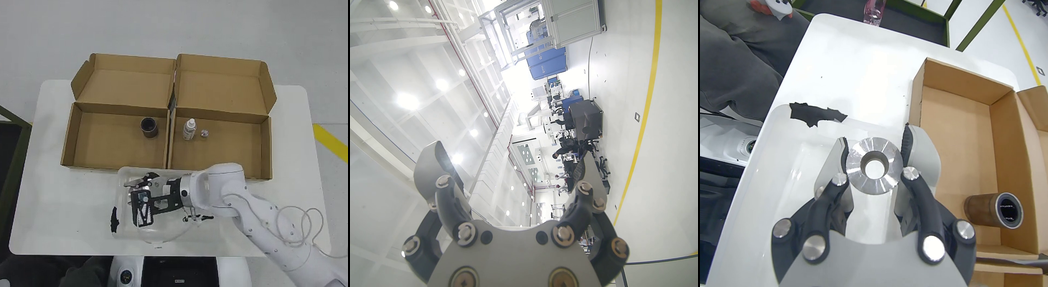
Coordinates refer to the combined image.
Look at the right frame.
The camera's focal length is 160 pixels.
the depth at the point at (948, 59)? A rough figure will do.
Approximately 41 centimetres.

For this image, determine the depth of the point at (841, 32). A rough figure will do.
Somewhere near 38 centimetres.

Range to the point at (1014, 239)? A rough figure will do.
The depth is 25 centimetres.

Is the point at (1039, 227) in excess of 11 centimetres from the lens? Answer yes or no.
yes

